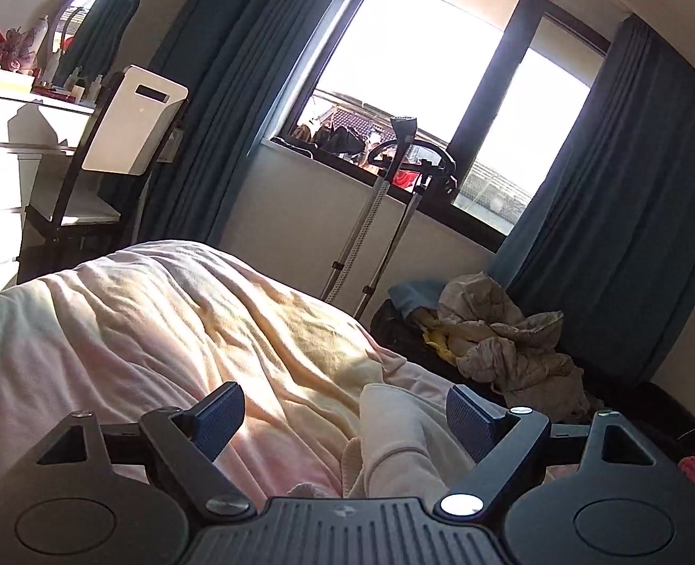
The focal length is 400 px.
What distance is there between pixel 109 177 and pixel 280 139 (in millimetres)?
832

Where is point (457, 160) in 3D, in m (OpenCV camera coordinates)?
(0.524, -0.581, 1.796)

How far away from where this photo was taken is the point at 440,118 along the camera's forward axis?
1813 mm

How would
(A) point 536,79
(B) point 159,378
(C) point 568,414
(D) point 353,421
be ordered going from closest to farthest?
(B) point 159,378 → (D) point 353,421 → (C) point 568,414 → (A) point 536,79

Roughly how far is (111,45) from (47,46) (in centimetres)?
36.0

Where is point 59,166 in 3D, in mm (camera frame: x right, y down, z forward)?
(-896, -369, 972)

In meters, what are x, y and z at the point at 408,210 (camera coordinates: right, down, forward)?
(0.212, -0.251, 1.378)

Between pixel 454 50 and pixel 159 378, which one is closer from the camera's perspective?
pixel 159 378

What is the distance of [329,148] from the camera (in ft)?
6.288

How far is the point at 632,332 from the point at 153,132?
2.325 meters

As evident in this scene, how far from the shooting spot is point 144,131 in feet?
3.597

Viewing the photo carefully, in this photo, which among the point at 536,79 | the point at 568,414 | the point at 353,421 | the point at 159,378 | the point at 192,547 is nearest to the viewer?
the point at 192,547

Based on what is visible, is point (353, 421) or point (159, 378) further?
point (353, 421)

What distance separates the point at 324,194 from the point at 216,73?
77.0cm

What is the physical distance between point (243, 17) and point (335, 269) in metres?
1.249

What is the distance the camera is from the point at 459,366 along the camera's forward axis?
1251mm

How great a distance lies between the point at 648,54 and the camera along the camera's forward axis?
1342 mm

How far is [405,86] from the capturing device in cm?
180.2

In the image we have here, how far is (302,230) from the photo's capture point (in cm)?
177.2

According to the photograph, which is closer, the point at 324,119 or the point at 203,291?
the point at 203,291

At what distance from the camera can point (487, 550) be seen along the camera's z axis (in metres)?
0.047

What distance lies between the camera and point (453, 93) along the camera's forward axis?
1.770 metres

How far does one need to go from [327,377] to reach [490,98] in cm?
176.0
